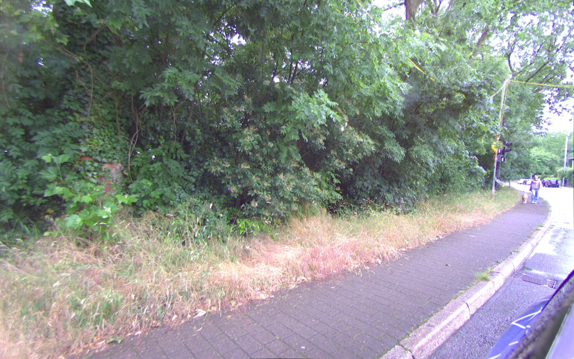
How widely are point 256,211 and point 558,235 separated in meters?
8.28

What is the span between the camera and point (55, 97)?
150 inches

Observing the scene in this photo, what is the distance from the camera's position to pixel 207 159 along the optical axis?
5.06 m

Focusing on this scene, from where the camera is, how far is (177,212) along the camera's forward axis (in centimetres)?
427

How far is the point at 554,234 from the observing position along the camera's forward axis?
7986mm

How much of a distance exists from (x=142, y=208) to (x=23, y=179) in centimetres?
135

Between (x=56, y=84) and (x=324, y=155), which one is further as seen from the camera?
(x=324, y=155)

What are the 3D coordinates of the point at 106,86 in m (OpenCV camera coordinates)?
(-2.26, -1.11, 3.80)

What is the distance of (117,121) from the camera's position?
4048 mm

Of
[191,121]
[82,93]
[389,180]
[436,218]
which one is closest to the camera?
[82,93]

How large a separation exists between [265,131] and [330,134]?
5.61 feet

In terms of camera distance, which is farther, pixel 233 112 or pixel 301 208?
pixel 301 208

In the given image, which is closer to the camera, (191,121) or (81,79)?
(81,79)

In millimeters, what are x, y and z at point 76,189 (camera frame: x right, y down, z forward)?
(-2408, 150, 3462)

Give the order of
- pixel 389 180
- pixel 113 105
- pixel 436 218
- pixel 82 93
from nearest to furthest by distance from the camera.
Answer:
pixel 82 93
pixel 113 105
pixel 436 218
pixel 389 180

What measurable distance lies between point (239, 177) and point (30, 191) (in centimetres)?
256

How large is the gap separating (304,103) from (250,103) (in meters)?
1.07

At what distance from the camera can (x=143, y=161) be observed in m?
4.22

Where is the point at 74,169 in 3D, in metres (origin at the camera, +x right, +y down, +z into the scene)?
(-2.67, -0.09, 3.80)

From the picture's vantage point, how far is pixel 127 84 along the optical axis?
12.3ft

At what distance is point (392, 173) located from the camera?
30.3ft

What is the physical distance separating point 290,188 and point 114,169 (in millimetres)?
2870

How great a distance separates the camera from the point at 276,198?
16.3ft
